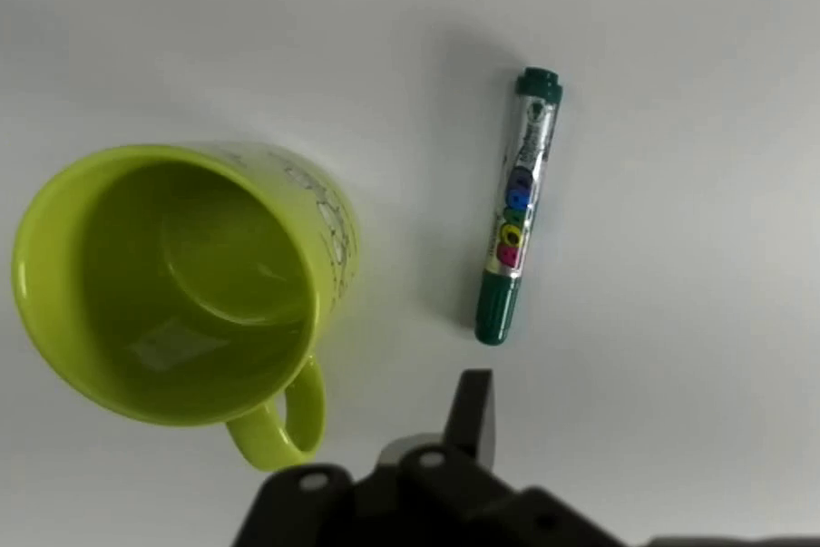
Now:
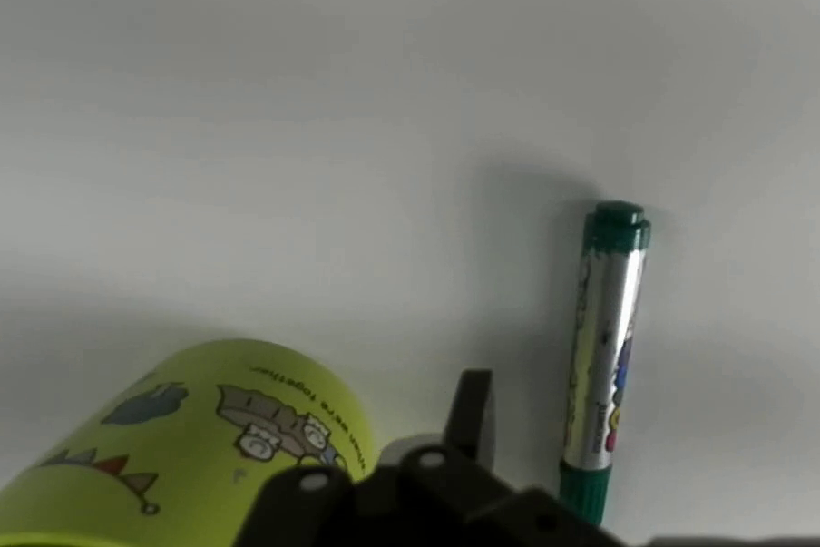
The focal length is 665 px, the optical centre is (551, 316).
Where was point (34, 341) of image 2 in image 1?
[104, 122]
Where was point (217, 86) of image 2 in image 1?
out of view
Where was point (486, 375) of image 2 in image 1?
on the gripper
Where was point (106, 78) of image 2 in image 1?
out of view
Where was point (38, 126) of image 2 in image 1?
out of view
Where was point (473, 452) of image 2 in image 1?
on the gripper
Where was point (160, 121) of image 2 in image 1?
out of view
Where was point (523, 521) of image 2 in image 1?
on the gripper
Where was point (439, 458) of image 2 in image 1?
on the gripper
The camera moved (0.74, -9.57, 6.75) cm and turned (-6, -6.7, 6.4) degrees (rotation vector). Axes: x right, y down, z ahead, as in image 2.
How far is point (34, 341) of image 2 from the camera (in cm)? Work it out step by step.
Same point in image 1: (104, 122)
Lens distortion: small
With the camera's turn undone = (104, 122) rotated by (6, 6.7, -6.4) degrees = (176, 106)
Parallax in y = 106 − 341 = -235 px
Pixels from centre = 106 − 316 = -210 px
Depth = (focal length × move down − pixels from centre × move ahead) / parallax = (665 × (-9.57) − (-210) × 6.75) / (-235) = (-6364.05 − (-1417.5)) / (-235) = -4946.55 / (-235) = 21.0 cm
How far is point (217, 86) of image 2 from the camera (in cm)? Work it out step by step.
Same point in image 1: out of view, so can't triangulate
Depth ≈ 18.7 cm
